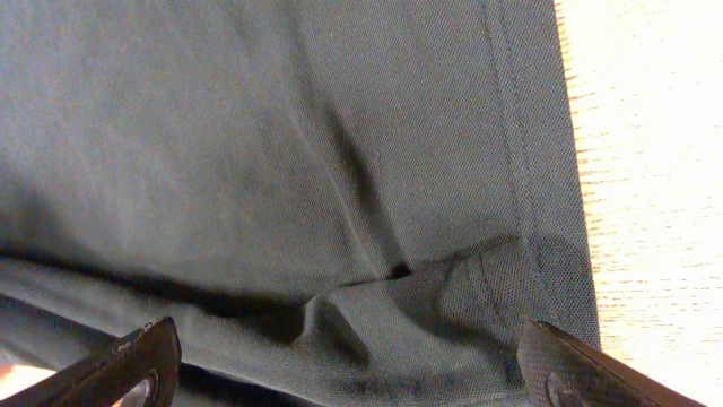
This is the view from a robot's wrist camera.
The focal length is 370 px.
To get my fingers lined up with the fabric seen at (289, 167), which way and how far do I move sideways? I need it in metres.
Left: 0.030 metres.
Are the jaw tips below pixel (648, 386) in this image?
No.
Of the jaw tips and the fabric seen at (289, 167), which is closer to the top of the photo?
The fabric seen at (289, 167).
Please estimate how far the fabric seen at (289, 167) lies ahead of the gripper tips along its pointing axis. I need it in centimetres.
About 7.8 centimetres.
